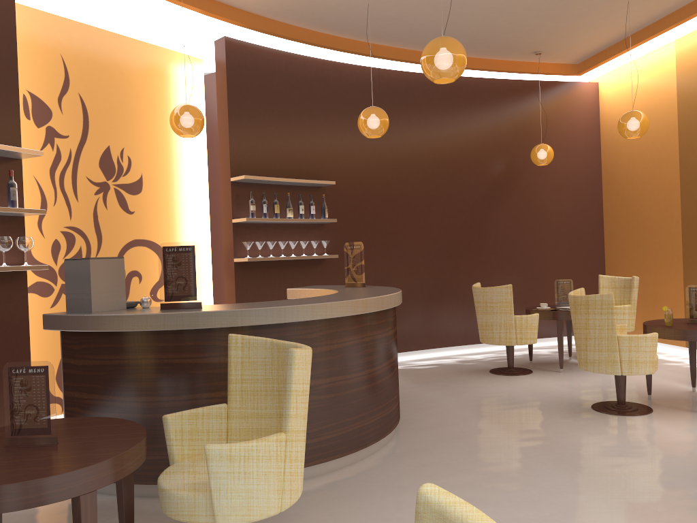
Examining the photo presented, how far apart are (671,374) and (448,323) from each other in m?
2.77

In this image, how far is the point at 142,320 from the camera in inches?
137

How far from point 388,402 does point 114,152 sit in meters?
3.91

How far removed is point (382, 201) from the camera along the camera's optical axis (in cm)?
779

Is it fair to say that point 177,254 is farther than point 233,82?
No

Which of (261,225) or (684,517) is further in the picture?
(261,225)

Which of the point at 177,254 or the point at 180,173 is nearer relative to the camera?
the point at 177,254

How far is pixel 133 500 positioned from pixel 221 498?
2.13 ft

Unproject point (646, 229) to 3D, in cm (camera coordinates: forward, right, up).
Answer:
(802, 396, 43)

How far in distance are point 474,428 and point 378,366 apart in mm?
1081

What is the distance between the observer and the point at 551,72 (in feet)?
28.0

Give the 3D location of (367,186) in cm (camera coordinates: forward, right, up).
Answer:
(768, 24, 96)

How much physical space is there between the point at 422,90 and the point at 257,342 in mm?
5924

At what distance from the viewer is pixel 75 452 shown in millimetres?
2299

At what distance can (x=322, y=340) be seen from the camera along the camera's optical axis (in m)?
3.82

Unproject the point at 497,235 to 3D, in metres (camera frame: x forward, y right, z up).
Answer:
(8.47, 2.09, 0.37)

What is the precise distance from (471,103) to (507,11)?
1807mm

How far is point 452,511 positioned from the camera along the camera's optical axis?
2.91ft

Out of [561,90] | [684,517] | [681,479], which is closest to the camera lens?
[684,517]

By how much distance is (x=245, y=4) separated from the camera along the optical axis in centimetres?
617

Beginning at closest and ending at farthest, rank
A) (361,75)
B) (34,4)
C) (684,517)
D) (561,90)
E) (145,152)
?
1. (684,517)
2. (34,4)
3. (145,152)
4. (361,75)
5. (561,90)

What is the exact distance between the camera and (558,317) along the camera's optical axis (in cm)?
671

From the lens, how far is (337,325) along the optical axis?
390 centimetres
